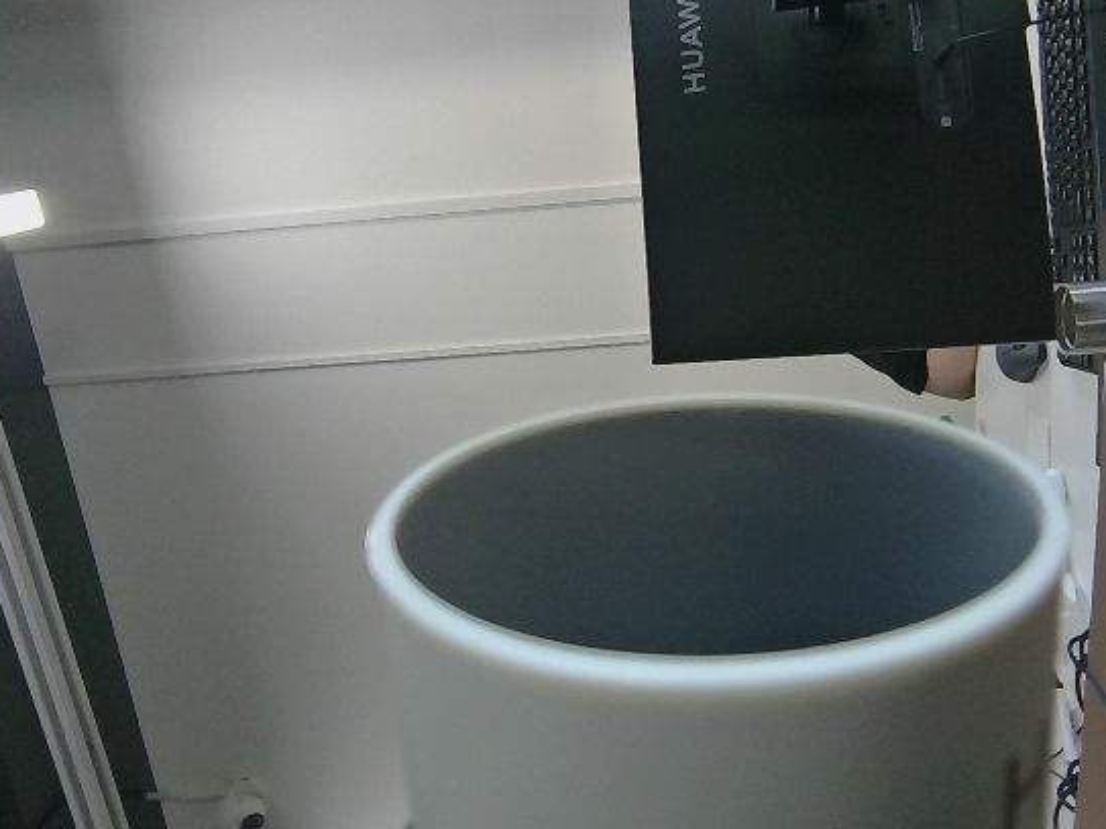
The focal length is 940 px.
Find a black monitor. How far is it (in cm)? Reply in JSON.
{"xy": [842, 168], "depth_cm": 74.1}
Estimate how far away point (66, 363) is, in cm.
284.3
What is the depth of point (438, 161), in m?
2.653
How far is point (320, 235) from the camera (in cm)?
271.6
